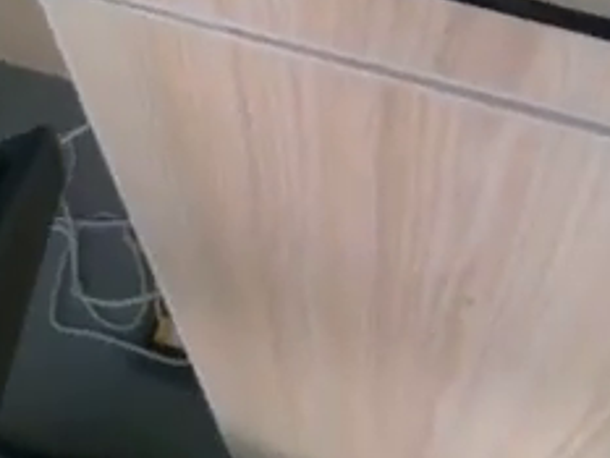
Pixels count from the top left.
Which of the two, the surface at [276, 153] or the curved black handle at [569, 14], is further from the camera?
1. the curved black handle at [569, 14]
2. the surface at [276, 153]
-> 2
